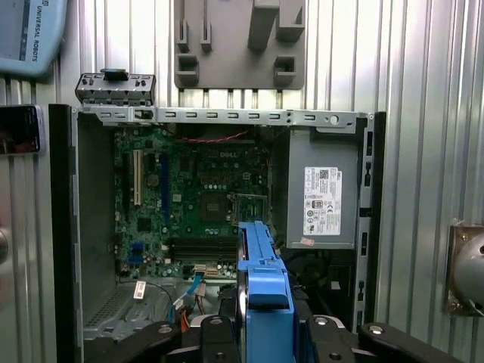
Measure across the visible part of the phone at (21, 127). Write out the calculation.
Real span ≈ 7.6 cm
Edge pixels: (21, 105), (21, 153)
Span in the image = 153 - 105 = 48 px
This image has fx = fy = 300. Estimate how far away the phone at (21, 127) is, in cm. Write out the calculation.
Distance from the camera = focal length · real span / span in the image = 300 · 7.6 / 48 = 47.5 cm
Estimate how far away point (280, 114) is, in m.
0.32
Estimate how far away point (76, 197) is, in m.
0.32
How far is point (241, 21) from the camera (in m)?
0.47
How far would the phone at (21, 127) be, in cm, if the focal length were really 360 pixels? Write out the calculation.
Distance from the camera = focal length · real span / span in the image = 360 · 7.6 / 48 = 57.0 cm
